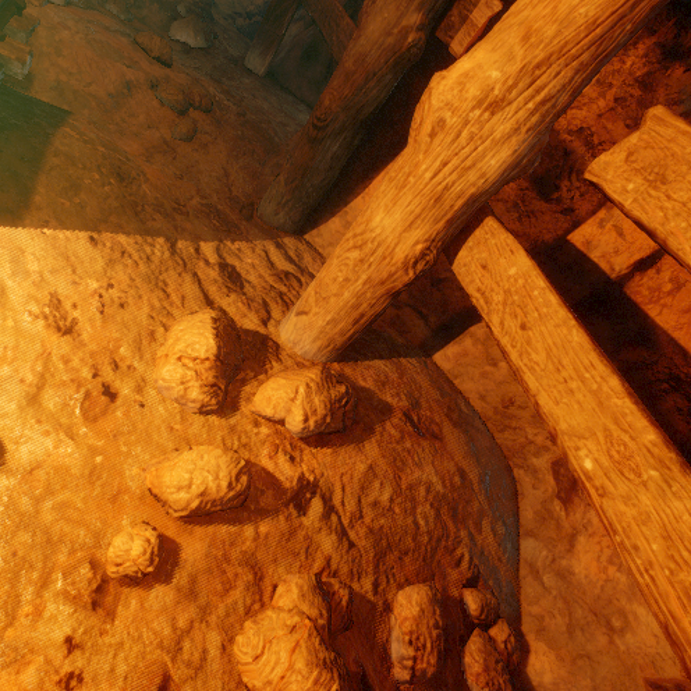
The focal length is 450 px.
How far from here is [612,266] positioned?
75.5 inches

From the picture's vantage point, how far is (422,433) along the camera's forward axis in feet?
6.94

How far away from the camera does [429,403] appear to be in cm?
226

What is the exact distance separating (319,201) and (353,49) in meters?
0.88

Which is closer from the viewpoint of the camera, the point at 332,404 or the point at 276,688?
the point at 276,688

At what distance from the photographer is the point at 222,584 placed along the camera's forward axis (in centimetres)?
138

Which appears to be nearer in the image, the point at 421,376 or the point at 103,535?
the point at 103,535

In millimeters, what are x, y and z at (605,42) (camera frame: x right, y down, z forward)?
(742, -874, 1284)

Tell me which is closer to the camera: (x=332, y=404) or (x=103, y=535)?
(x=103, y=535)

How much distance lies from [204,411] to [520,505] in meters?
1.59

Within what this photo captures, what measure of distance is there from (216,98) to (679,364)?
3451 millimetres

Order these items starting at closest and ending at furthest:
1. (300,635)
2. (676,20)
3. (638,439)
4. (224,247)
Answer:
(638,439), (300,635), (676,20), (224,247)

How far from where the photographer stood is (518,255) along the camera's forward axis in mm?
1557

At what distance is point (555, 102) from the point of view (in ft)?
4.53

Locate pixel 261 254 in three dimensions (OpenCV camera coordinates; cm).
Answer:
(-51, -55, 259)

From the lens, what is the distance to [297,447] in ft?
5.77

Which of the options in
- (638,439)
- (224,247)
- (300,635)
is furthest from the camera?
(224,247)

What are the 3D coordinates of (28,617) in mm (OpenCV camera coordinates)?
(-782, 666, 1086)

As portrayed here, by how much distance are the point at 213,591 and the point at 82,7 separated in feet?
13.1

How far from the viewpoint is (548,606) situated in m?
1.95

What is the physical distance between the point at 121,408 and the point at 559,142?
7.32 feet

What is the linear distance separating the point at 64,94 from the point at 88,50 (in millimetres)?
418

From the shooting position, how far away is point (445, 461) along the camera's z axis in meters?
2.09
